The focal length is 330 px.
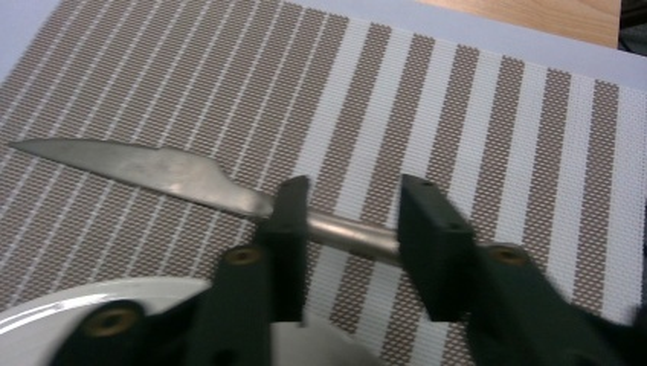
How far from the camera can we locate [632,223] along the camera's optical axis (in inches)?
5.64

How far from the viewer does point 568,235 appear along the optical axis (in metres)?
0.141

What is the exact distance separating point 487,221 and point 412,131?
0.051m

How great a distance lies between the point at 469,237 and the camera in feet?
0.237

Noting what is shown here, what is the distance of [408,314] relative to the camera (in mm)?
130

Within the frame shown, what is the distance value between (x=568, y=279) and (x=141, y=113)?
0.663ft

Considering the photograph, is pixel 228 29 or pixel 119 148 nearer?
pixel 119 148

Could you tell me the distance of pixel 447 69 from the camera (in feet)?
0.543

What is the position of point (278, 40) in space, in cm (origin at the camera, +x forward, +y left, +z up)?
(17.0, 2.3, 7.3)

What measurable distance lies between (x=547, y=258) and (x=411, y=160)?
0.227 ft

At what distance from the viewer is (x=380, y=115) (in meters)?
0.157

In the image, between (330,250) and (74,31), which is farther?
(74,31)

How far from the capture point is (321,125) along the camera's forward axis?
155 mm

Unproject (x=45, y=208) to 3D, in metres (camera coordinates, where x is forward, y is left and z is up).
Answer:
(0.143, 0.121, -0.011)

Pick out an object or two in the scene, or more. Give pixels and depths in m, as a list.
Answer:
- mat (473, 115): 0.158 m

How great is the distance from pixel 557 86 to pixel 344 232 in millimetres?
131

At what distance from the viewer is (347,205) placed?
0.144m

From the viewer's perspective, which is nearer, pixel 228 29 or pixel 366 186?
pixel 366 186
